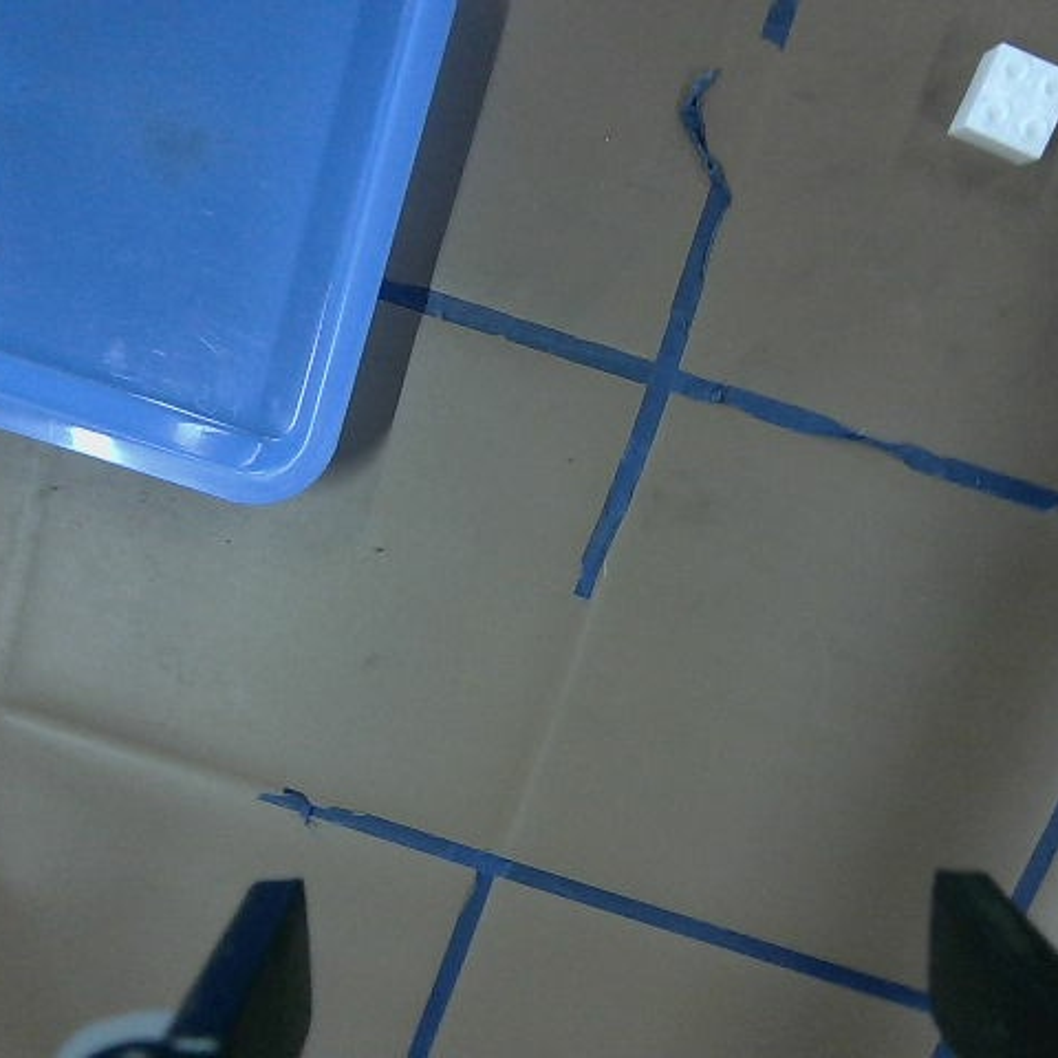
Q: To reach the blue tray at <115, 214>, does the white block at <1015, 98> need to go left or right, judging by the image?
A: left
Q: With the gripper camera view in mind, would the white block at <1015, 98> be wider than 2cm?
A: Yes
